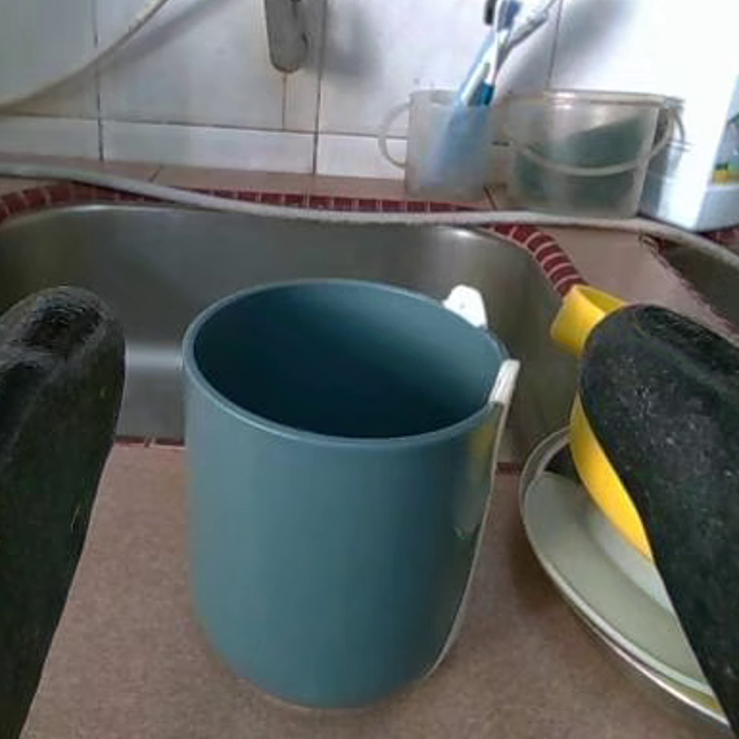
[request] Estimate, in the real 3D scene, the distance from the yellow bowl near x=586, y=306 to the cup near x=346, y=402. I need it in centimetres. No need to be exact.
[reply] 8 cm
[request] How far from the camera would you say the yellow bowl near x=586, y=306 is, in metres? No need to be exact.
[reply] 0.25 m
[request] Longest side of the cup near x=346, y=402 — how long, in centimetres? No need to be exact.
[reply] 12 cm
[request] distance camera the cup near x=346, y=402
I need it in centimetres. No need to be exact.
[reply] 24 cm
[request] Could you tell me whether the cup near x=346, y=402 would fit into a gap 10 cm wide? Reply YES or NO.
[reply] YES
